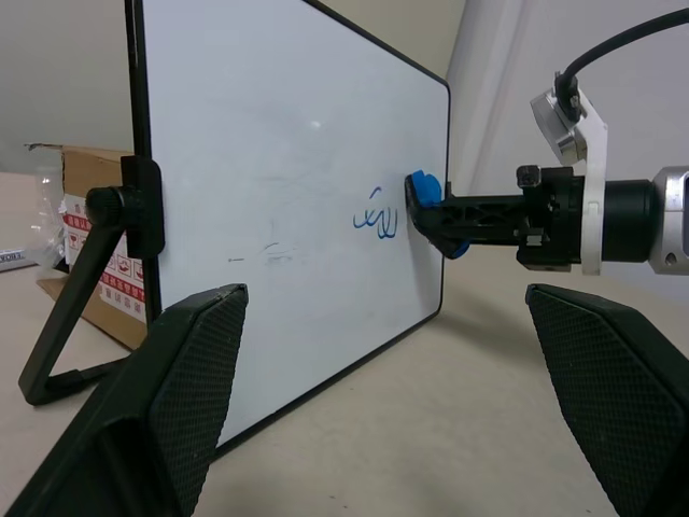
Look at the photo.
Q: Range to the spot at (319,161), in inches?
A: 8.5 inches.
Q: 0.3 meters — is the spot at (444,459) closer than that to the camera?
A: Yes.
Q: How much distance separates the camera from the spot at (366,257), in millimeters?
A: 263 millimeters.
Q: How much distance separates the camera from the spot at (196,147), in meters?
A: 0.157 meters.
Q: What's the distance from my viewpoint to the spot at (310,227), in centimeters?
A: 21.7 centimeters.
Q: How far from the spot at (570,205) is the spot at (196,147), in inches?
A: 7.8 inches.
